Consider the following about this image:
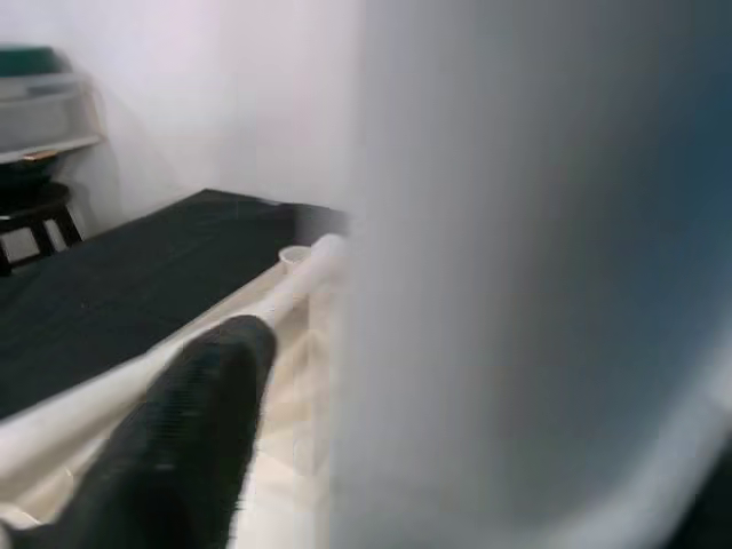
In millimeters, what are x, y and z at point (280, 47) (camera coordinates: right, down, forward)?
(-163, -406, 824)

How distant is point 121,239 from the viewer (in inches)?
32.12

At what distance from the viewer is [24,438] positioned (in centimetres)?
34.3

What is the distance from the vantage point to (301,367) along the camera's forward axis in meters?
0.48

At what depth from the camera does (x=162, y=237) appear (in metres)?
0.82

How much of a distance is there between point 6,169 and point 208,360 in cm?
108.5

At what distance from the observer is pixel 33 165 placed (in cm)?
93.1

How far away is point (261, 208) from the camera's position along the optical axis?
89.4 cm

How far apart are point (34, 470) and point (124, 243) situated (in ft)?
1.76

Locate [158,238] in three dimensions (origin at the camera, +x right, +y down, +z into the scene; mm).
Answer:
(-376, -65, 815)

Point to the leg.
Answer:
[515, 287]

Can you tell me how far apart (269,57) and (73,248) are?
483 millimetres

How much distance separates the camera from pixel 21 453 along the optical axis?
0.34 metres

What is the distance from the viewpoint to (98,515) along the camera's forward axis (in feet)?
0.21
